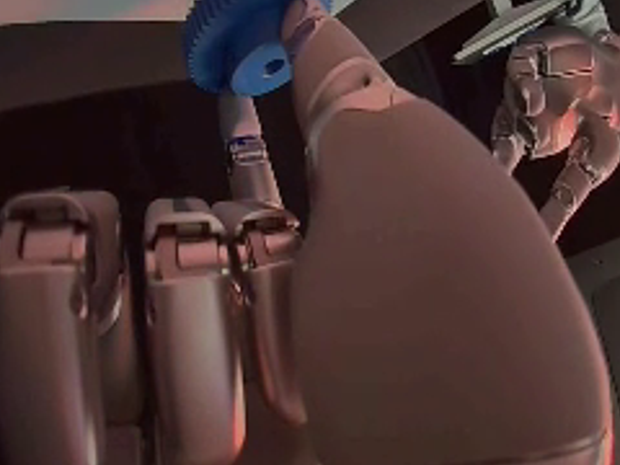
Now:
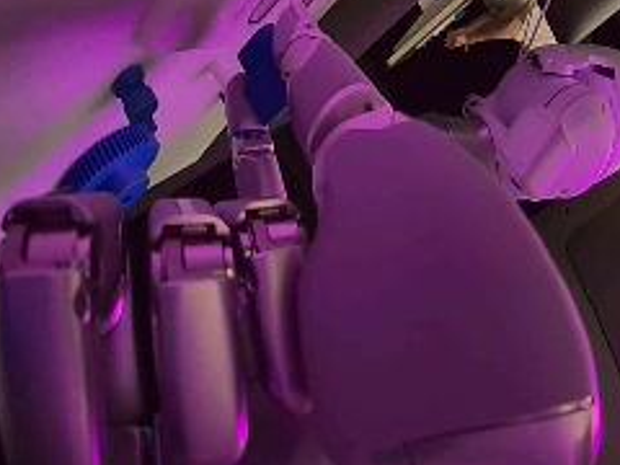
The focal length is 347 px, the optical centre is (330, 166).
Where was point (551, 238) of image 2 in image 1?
[579, 285]
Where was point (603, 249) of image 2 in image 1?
out of view
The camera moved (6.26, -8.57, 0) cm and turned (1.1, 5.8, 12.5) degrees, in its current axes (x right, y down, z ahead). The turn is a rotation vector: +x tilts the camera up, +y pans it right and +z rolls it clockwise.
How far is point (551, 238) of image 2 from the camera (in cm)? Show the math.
In image 1: (579, 285)
Lens distortion: too large to triangulate
Depth: about 234.3 cm
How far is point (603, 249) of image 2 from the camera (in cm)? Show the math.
In image 1: out of view, so can't triangulate
Depth: about 193.5 cm
